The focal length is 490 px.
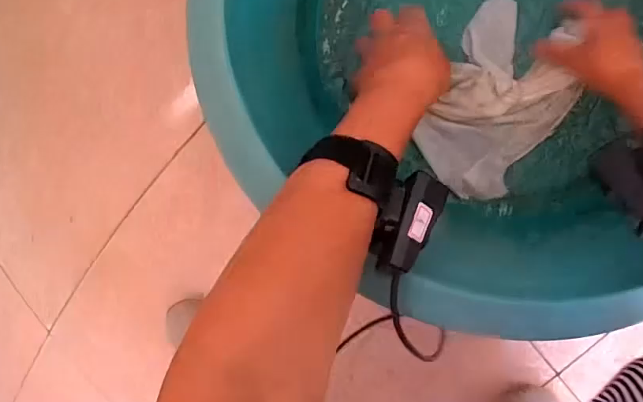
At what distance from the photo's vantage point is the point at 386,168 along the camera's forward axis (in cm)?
29.3

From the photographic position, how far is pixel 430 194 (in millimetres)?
320

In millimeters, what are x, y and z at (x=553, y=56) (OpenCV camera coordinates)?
(215, -150, 421)

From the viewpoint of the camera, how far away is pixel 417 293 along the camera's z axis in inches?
12.87

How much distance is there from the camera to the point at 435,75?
335 mm

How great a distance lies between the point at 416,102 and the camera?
0.316 metres

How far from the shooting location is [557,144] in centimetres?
45.7

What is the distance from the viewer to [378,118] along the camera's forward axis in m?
0.304

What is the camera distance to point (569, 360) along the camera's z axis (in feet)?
1.664

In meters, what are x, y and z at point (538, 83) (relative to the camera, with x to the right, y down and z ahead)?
(0.212, -0.127, 0.452)

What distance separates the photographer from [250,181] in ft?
1.127

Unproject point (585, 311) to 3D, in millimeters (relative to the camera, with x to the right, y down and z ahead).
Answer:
(195, 80, 317)
